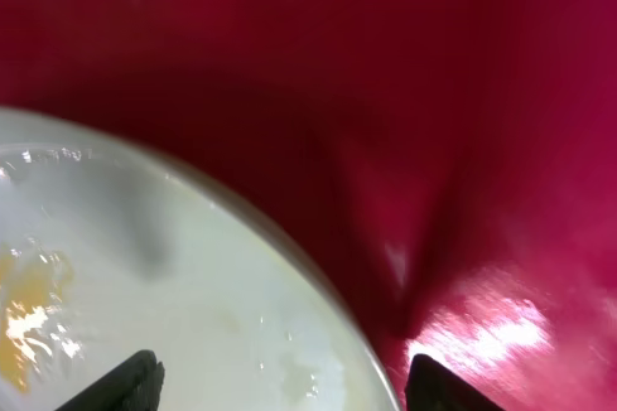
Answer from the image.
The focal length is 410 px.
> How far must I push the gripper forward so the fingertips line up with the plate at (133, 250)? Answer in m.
about 0.031 m
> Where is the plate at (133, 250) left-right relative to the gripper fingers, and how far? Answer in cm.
left by 4.2 cm
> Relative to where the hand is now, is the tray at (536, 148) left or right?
right
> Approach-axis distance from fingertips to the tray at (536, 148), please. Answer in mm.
about 12 mm
